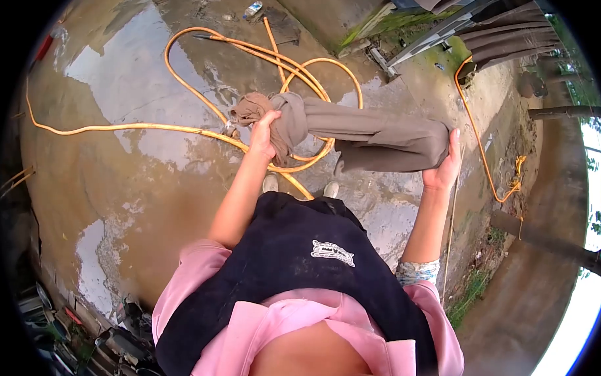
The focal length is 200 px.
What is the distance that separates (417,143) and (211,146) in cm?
123.5

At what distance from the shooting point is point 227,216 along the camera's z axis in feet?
1.252

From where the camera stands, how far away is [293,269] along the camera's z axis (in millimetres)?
222

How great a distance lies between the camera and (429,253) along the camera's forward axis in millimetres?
321

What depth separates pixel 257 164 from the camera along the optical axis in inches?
16.18

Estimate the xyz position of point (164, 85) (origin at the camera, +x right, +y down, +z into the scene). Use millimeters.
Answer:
(-1007, -771, 1095)

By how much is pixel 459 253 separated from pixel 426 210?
239.7 centimetres

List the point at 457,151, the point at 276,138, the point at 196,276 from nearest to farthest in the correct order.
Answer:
the point at 196,276
the point at 457,151
the point at 276,138

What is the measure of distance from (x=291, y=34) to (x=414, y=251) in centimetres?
156.1

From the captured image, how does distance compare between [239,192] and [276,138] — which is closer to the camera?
[239,192]

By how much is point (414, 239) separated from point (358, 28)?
3.937ft

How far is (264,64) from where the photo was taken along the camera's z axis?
3.924 feet

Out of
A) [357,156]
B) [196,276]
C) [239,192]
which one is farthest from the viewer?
[357,156]

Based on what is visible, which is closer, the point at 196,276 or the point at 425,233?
the point at 196,276

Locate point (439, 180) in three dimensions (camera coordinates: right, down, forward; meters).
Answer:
(0.245, -0.017, 0.299)

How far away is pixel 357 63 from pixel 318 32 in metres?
0.394

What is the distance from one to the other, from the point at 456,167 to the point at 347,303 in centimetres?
28.5

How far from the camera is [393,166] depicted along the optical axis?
0.404 meters

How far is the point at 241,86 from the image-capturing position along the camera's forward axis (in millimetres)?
1197

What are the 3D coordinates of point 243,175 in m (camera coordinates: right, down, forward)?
(-0.116, -0.025, 0.402)

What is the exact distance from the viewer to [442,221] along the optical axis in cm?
30.9

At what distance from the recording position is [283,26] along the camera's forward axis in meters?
1.170
